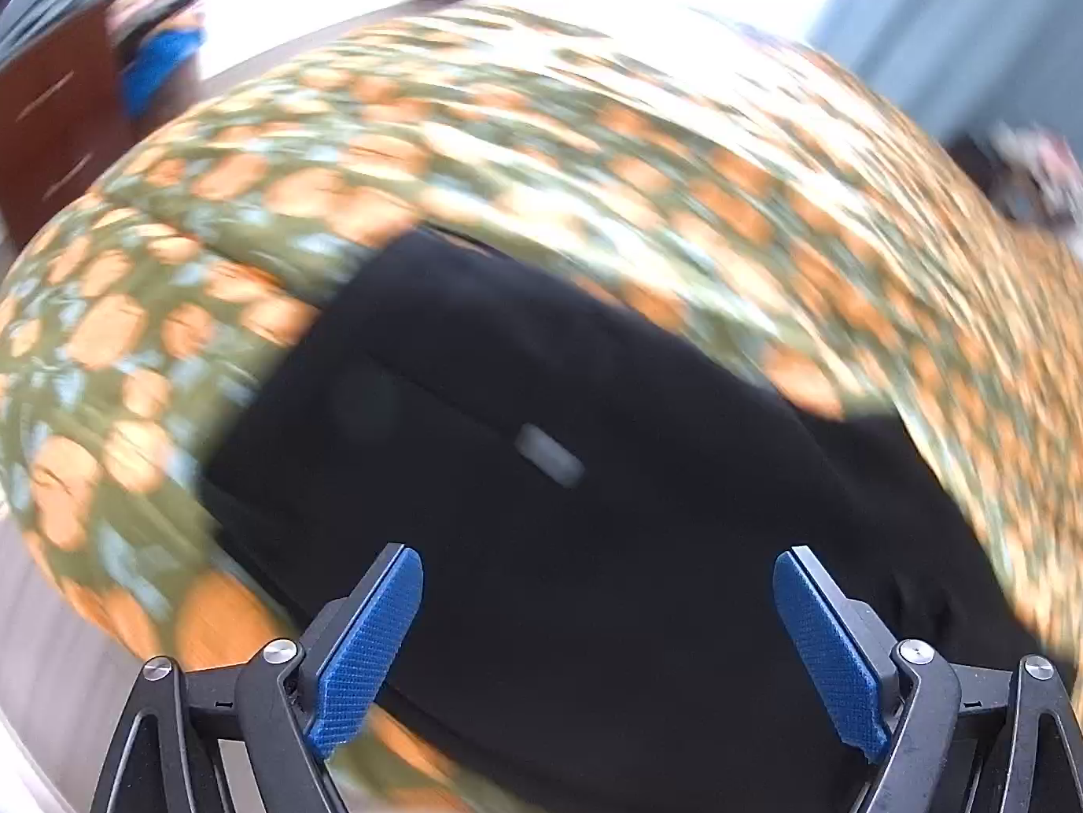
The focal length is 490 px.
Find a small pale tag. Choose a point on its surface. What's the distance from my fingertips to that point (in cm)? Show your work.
Where the fingertips would meet: at (593, 542), depth ~ 13.1 cm
Small pale tag: at (550, 453), depth ~ 19.5 cm
Forward = object depth - fingertip depth = 19.5 - 13.1 = 6.4 cm
Right of the fingertips ~ -1.7 cm
Down from the fingertips ~ -2.0 cm
Distance = sqrt(forward**2 + right**2 + down**2) = sqrt(6.4**2 + (-1.7)**2 + (-2.0)**2) = 6.9 cm
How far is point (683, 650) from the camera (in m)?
0.173
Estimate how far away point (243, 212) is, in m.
0.224
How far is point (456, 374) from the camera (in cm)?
19.6
